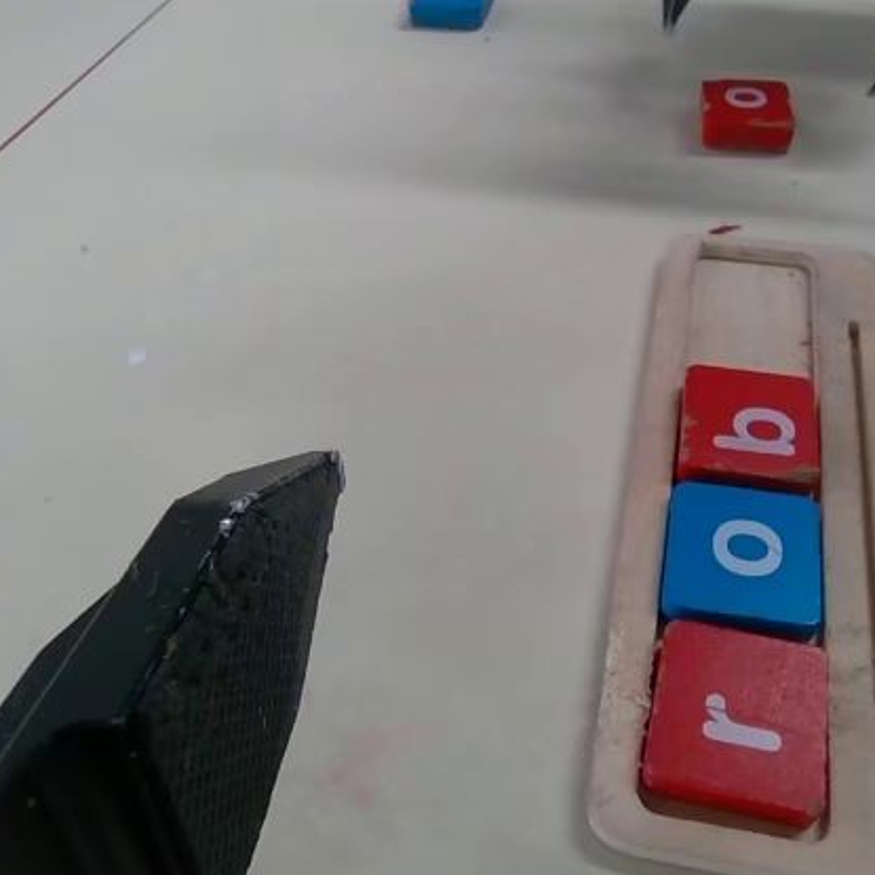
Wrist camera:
Q1. At the same range, which of the blue tile @ (x=745, y=547) or the wooden tray @ (x=734, y=302) would return more points to a depth camera?
A1. The wooden tray

Q2. If a gripper carried one of them right in front of its camera, which would leave more of the scene visible, the blue tile @ (x=745, y=547) or the wooden tray @ (x=734, y=302)?
A2. The blue tile

